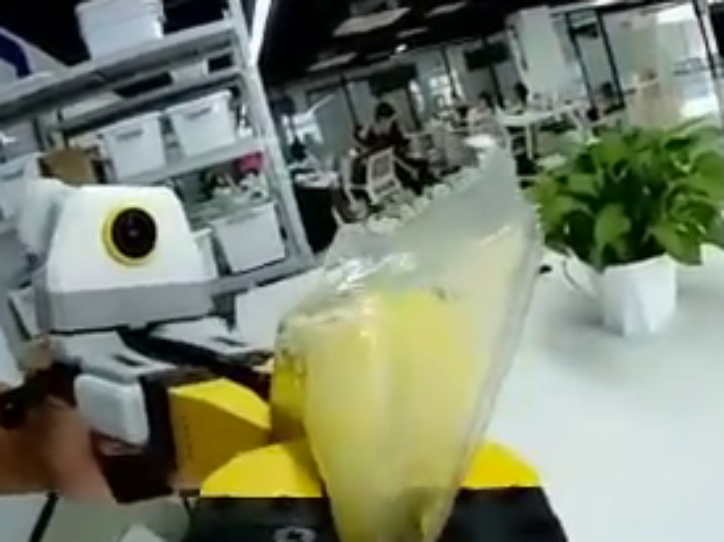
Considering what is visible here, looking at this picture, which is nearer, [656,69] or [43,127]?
[43,127]

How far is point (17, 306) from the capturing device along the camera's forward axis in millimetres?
2287

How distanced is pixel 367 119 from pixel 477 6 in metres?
1.90

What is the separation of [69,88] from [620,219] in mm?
2594

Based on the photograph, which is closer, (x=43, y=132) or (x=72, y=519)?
(x=72, y=519)

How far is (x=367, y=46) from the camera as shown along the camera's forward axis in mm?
5800

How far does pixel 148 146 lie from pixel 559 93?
4891mm

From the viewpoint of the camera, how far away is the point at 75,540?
180.7 centimetres

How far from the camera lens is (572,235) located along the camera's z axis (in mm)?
827

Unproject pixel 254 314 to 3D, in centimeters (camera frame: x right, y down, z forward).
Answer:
(-31.8, 13.2, 162.7)

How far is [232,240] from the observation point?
238.6 centimetres

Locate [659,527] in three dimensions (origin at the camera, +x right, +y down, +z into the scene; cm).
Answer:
(28.7, 26.4, 45.1)

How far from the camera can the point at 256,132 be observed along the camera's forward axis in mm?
2341

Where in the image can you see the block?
(385, 385)

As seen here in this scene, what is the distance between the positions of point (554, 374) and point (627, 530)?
363 mm

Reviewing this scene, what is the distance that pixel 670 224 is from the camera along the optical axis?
712 mm

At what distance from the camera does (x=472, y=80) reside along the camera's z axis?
19.357 ft
